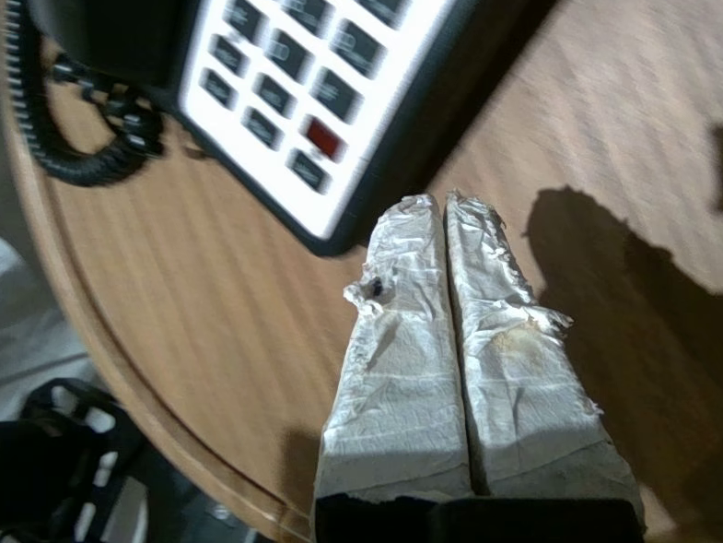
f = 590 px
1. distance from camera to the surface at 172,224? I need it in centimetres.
26.4 centimetres
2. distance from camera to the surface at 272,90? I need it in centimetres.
17.9 centimetres
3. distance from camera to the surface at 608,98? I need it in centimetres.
15.5 centimetres
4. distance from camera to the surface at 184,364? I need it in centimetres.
28.4 centimetres
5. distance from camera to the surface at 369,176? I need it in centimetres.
16.8 centimetres
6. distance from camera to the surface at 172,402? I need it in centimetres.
29.6 centimetres
